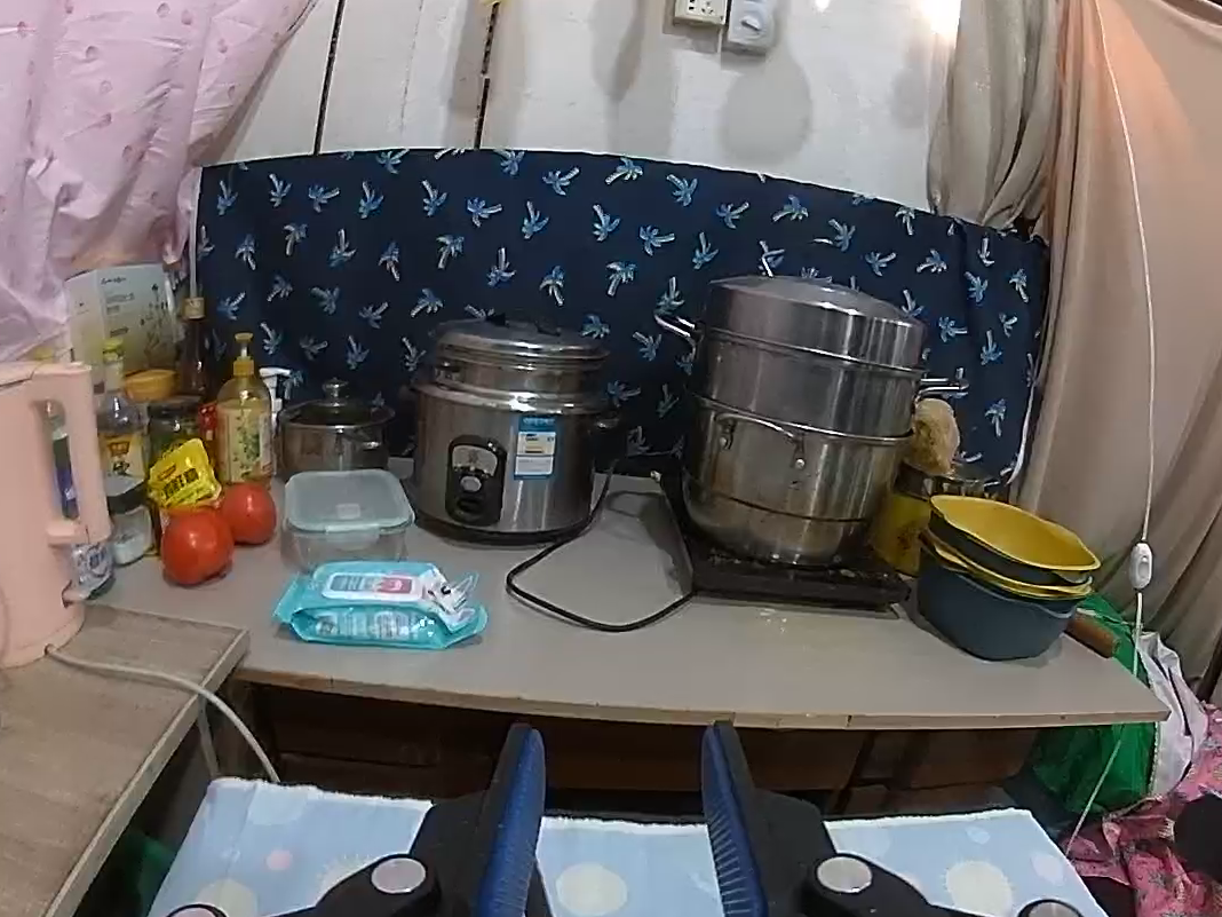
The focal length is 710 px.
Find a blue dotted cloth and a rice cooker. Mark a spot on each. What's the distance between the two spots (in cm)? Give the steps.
Blue dotted cloth: pixel (941, 880), depth ≈ 46.1 cm
Rice cooker: pixel (506, 434), depth ≈ 80.8 cm
Offset across the image ≈ 54.7 cm
Depth offset = 80.8 − 46.1 = 34.7 cm
Straight-line distance = √(offset across the image² + depth offset²) = √(54.7² + 34.7²) = 64.8 cm
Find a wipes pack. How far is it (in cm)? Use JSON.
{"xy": [380, 606], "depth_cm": 62.6}
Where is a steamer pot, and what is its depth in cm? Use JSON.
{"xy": [803, 411], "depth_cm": 74.6}
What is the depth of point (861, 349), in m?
0.72
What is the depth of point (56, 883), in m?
0.28
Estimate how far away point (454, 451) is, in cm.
81.4
